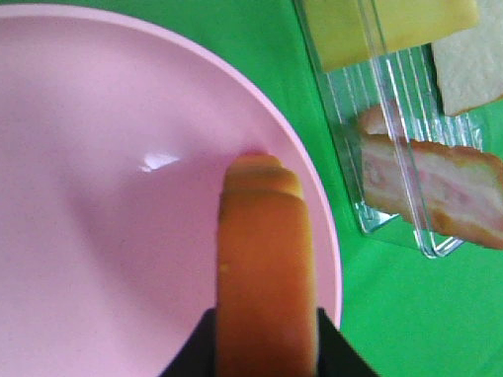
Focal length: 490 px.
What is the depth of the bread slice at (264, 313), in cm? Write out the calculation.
True size ≈ 1.8 cm
Edge pixels: (216, 313), (315, 313)
Size in the image = 315 - 216 = 99 px
Depth = focal length × true size / size in the image = 490 × 1.8 / 99 = 8.9 cm
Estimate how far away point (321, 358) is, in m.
0.093
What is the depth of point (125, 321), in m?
0.191
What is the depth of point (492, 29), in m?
0.271
